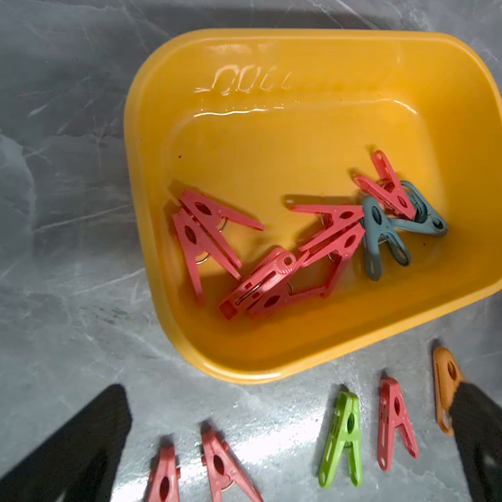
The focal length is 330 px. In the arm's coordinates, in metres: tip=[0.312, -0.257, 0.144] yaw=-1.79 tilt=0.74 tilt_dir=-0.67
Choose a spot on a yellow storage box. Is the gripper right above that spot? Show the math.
Yellow storage box: pixel (326, 40)
Going straight down, the gripper lands at: (229, 338)
Offset right in the image ≈ 0.039 m
Offset up in the image ≈ 0.154 m
Image right, in the arm's axes = (cos(yaw), sin(yaw)) = (cos(-1.79), sin(-1.79)) = (-0.217, -0.976)
Image up, in the arm's axes = (-sin(yaw), cos(yaw)) = (0.976, -0.217)
Move = offset right × image right + offset up × image up = 0.039 × (-0.217, -0.976) + 0.154 × (0.976, -0.217) = (0.142, -0.071) m
Target = tip + move = (0.312, -0.257) + (0.142, -0.071) = (0.454, -0.328) m
Distance to move = √(0.142² + (-0.071)²) = 0.159 m
Lined up (within 0.02 m)? 0.159 ≥ 0.02, so no
